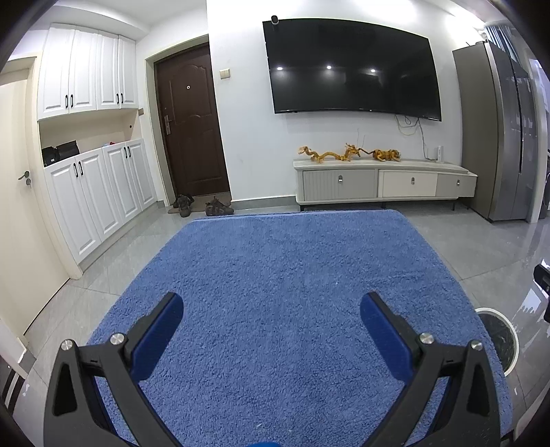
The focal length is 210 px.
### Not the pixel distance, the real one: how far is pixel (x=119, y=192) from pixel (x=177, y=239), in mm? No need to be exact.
1894 mm

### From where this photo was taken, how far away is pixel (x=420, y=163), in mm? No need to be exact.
1413 mm

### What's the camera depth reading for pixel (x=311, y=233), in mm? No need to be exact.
457 mm

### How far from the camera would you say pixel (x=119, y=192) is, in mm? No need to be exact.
1759 mm

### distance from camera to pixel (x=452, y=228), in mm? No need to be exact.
1186 mm

